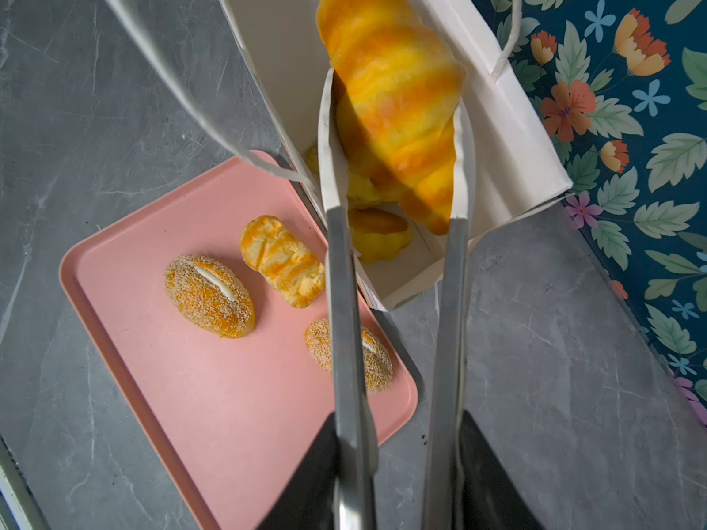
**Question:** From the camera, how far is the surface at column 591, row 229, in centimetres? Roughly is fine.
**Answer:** 40 centimetres.

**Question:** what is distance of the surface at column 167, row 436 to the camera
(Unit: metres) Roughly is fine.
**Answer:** 0.38 metres.

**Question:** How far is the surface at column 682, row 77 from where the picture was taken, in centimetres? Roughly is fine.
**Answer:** 23 centimetres.

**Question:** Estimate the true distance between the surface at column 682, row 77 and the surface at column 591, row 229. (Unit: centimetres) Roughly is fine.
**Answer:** 21 centimetres.

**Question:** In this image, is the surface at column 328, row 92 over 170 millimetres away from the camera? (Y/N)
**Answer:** N.

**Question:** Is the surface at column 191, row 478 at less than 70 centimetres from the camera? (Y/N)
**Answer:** Y.

